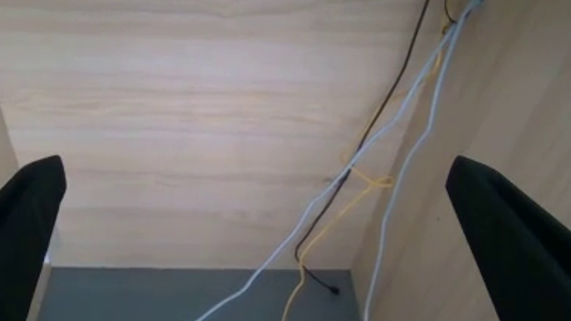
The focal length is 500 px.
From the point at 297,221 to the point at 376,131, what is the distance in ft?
0.920

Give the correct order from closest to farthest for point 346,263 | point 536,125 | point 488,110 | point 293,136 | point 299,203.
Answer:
point 536,125
point 488,110
point 293,136
point 299,203
point 346,263

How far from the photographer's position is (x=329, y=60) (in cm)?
86.0

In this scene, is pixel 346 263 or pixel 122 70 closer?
pixel 122 70

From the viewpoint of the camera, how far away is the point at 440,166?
0.863 m

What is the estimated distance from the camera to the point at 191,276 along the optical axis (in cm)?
116.2

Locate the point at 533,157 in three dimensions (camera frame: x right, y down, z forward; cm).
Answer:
(29.7, -0.1, 65.3)

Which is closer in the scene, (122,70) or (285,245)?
(122,70)

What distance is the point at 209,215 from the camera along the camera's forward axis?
1.071 metres

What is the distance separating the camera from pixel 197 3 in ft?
2.506

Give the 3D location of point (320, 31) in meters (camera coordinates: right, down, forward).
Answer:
(0.053, -0.201, 0.822)

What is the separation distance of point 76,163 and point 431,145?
0.644 metres

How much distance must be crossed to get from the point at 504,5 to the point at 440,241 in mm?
360

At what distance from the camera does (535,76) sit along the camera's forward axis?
66.0 cm

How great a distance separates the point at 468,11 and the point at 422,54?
0.096 metres

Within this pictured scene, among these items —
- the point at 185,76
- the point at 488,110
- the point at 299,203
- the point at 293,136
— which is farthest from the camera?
the point at 299,203

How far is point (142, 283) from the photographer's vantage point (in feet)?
3.711

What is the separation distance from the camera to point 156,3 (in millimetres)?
753

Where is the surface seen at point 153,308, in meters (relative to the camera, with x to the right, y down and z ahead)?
(-0.298, 0.335, 1.097)

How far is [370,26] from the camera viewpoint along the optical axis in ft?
2.721

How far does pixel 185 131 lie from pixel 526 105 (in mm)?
537

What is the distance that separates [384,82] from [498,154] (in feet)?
0.817

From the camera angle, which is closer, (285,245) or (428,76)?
(428,76)
